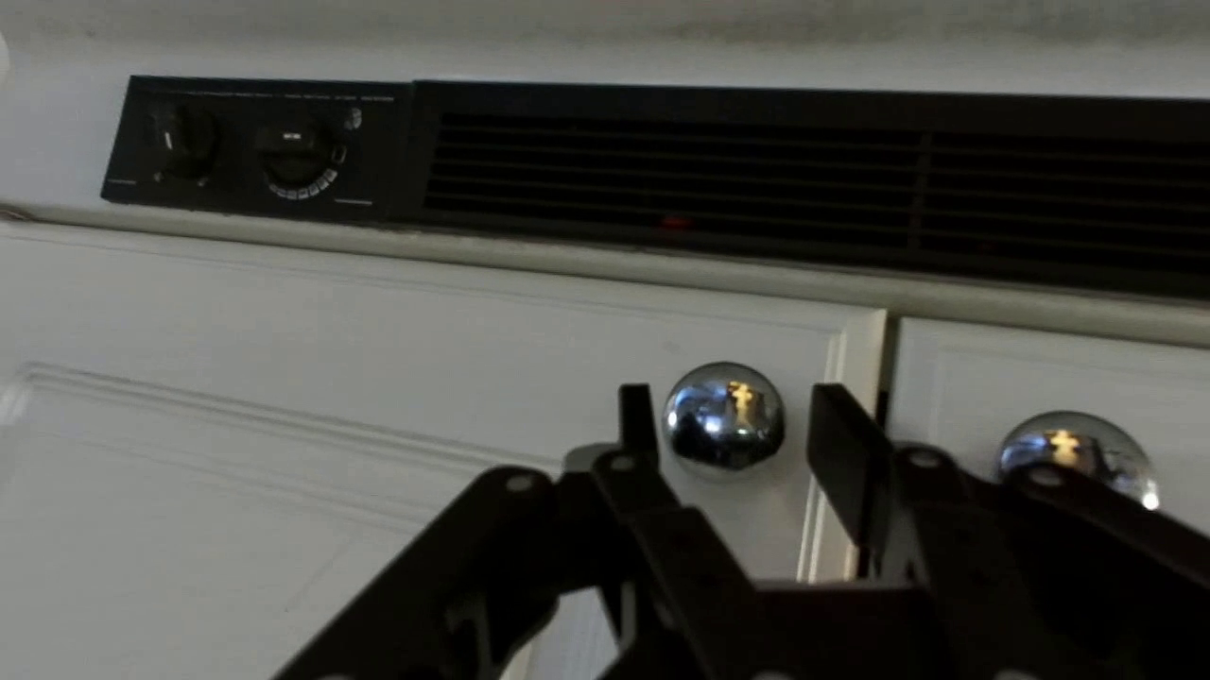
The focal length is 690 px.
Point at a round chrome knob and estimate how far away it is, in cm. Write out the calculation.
Location: (723, 415)
Opposite edges: (666, 402), (785, 427)
Span in the image = √((785 − 666)² + (427 − 402)²) = 122 px
Real span ≈ 3.1 cm
Depth = focal length × real span / span in the image = 690 × 3.1 / 122 = 17.5 cm
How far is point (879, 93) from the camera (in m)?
0.196
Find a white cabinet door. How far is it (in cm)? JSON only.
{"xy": [359, 331], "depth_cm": 23.6}
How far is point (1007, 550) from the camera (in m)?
0.095
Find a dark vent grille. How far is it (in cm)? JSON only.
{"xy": [803, 178], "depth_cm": 19.8}
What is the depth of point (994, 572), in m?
0.089
